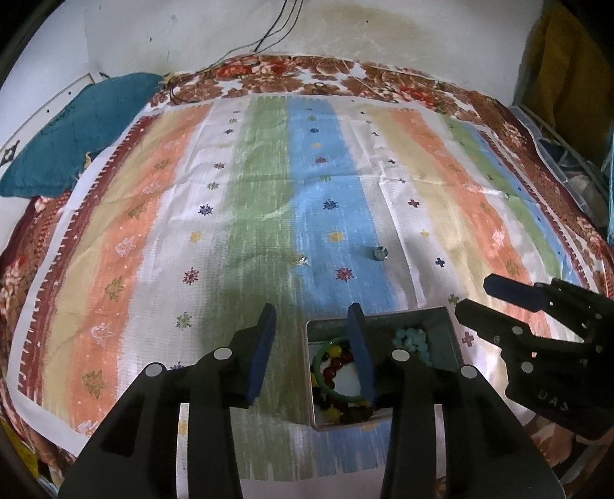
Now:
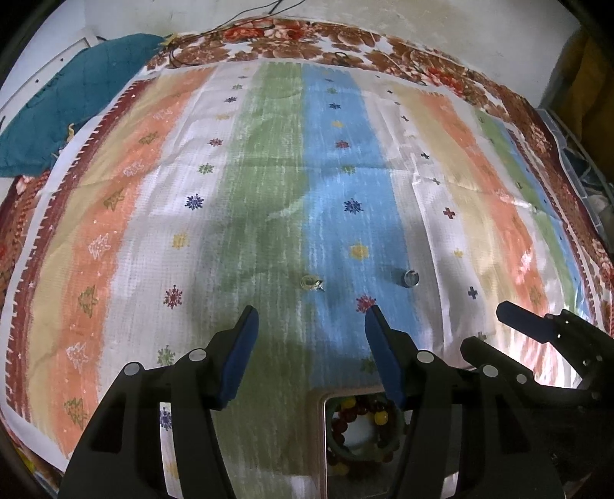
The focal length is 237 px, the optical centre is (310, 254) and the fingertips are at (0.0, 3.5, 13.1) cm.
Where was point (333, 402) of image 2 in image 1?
[321, 350]
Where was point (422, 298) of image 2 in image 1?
[393, 268]
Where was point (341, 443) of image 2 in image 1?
[332, 388]
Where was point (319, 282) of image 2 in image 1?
[304, 258]
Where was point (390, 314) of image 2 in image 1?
[365, 280]
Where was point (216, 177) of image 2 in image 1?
[221, 191]
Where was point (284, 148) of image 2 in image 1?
[274, 167]
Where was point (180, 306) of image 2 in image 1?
[196, 281]
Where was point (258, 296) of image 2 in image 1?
[258, 270]
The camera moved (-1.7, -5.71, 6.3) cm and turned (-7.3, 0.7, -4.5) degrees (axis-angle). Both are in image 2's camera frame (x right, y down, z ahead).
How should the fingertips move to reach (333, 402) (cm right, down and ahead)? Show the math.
Same point in image 1: (321, 350)
Lens distortion: too large to triangulate
Depth ≈ 16.7 cm
Right of the camera ≈ 1.9 cm
Down from the camera ≈ 12.2 cm
From the fingertips = (right, down, depth) - fingertips = (1.9, 12.2, 16.7) - (0.0, 3.5, 13.1) = (1.9, 8.7, 3.6) cm
Between the fingers? no
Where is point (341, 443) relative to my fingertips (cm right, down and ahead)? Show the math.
Same point in image 1: (332, 388)
Lens distortion: too large to triangulate
Depth ≈ 15.3 cm
Right of the camera ≈ 2.7 cm
Down from the camera ≈ 16.1 cm
From the fingertips = (right, down, depth) - fingertips = (2.7, 16.1, 15.3) - (0.0, 3.5, 13.1) = (2.7, 12.6, 2.2) cm
Between the fingers? no
